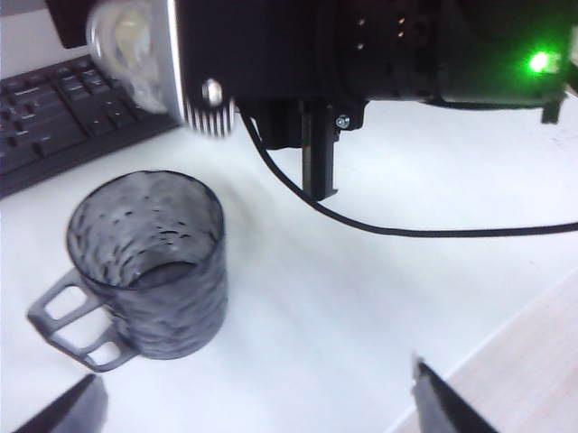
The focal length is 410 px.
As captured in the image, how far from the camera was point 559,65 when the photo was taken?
0.151 m

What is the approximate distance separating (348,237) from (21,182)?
269mm

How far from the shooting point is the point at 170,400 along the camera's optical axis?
9.89 inches

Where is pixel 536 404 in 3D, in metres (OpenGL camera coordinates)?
(0.156, -0.122, -0.266)

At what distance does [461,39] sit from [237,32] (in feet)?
0.284

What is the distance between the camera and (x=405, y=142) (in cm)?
41.8

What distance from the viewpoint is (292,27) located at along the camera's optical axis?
167 millimetres

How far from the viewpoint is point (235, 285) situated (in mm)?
303

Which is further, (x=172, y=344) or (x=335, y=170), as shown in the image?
(x=335, y=170)

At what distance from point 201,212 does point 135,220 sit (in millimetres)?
43

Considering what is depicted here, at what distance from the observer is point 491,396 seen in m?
0.267

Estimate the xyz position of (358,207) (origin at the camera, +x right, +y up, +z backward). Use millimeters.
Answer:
(55, 9, -360)

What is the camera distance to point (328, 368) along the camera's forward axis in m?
0.270

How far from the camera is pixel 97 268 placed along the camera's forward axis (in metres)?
0.244

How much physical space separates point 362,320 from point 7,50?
41.1cm

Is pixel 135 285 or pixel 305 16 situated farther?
pixel 135 285
